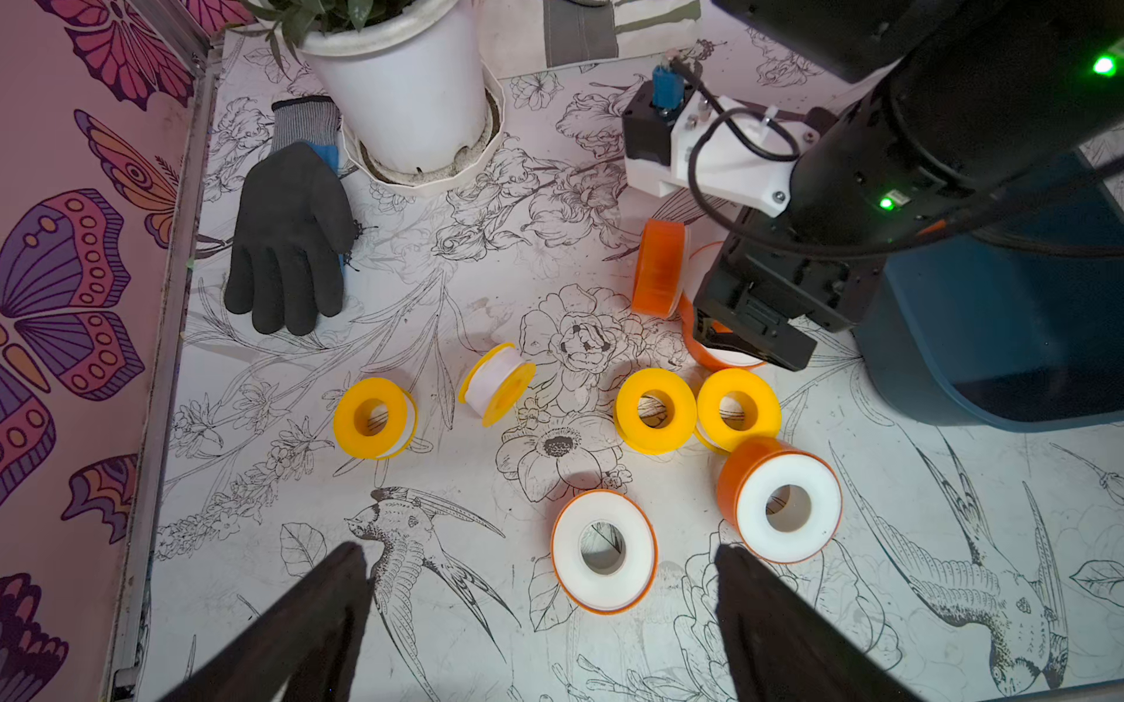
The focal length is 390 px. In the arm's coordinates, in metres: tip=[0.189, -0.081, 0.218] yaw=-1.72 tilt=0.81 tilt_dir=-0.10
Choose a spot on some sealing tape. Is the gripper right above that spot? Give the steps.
Sealing tape: at (627, 413)
Where the gripper would land: (557, 519)
Offset right in the image: about 0.052 m
Offset up in the image: about 0.069 m
Image right, in the arm's axes = (cos(yaw), sin(yaw)) = (cos(-1.72), sin(-1.72)) = (-0.149, -0.989)
Image up, in the arm's axes = (-sin(yaw), cos(yaw)) = (0.989, -0.149)
Move = offset right * image right + offset up * image up = 0.052 * (-0.149, -0.989) + 0.069 * (0.989, -0.149) = (0.060, -0.062) m
Goal = tip + move = (0.189, -0.081) + (0.060, -0.062) = (0.249, -0.143) m
Length of the move = sqrt(0.060^2 + (-0.062)^2) = 0.086 m
Lined up (within 0.02 m)? 0.086 >= 0.02, so no
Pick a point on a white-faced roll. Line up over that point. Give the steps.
White-faced roll: at (568, 548)
Where the gripper would land: (557, 519)
Offset right in the image: about 0.008 m
Offset up in the image: about -0.017 m
Image right, in the arm's axes = (cos(yaw), sin(yaw)) = (cos(-1.72), sin(-1.72)) = (-0.149, -0.989)
Image up, in the arm's axes = (-sin(yaw), cos(yaw)) = (0.989, -0.149)
Move = offset right * image right + offset up * image up = 0.008 * (-0.149, -0.989) + (-0.017) * (0.989, -0.149) = (-0.018, -0.005) m
Goal = tip + move = (0.189, -0.081) + (-0.018, -0.005) = (0.171, -0.086) m
Length of the move = sqrt((-0.018)^2 + (-0.005)^2) = 0.019 m
Already lined up (within 0.02 m)? 0.019 < 0.02, so yes
